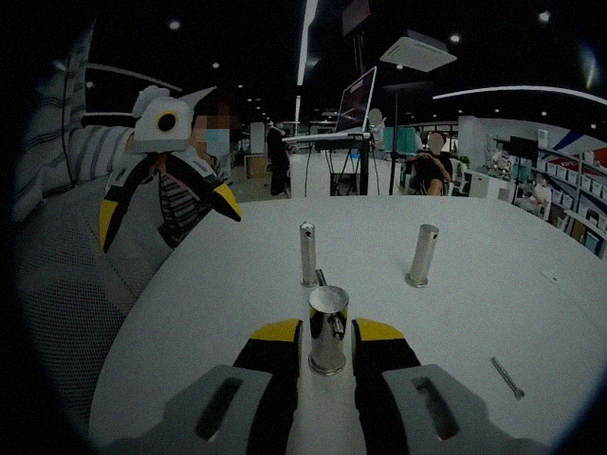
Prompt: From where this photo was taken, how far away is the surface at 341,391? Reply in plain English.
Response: Approximately 3.8 inches.

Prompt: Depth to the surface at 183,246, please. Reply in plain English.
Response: I'd say 10.8 inches.

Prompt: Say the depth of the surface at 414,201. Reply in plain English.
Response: It's roughly 20.2 inches from the lens.

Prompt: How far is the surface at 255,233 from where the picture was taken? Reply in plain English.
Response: Depth: 12.5 inches.

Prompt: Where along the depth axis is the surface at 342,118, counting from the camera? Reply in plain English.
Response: The depth is 28.9 inches.

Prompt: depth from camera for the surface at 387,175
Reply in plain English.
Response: 74.2 inches, roughly.

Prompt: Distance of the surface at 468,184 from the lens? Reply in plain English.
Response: It's about 99.5 inches away.

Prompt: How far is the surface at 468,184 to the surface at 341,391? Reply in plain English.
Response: approx 140.2 inches

